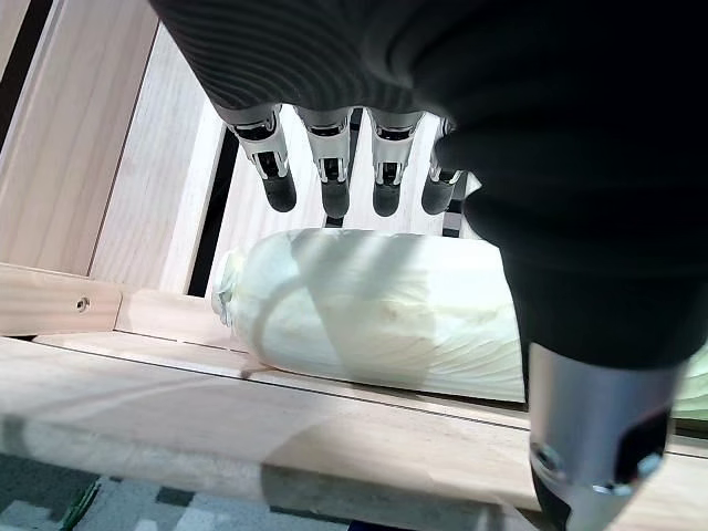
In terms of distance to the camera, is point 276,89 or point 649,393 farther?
point 276,89

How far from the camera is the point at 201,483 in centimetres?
6.8

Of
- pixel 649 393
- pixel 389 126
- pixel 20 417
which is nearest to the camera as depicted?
pixel 649 393

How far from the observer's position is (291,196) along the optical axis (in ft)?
0.498

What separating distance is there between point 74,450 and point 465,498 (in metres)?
0.077

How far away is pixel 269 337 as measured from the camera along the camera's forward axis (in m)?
0.133

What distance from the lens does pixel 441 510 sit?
0.067 m

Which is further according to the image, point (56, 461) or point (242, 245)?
point (242, 245)

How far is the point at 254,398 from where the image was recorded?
0.107 meters

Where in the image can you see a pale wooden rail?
(222, 420)

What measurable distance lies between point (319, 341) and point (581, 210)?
0.100 metres

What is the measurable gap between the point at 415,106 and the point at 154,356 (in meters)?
0.131

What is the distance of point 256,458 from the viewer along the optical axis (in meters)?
0.070

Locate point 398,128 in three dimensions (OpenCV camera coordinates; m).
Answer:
(0.014, -0.057, 0.127)

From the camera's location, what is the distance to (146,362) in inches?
5.09

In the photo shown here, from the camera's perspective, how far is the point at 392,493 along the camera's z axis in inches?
2.66

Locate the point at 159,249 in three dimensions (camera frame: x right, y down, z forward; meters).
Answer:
(-0.119, -0.022, 0.209)

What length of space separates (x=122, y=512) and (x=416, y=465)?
0.532 meters
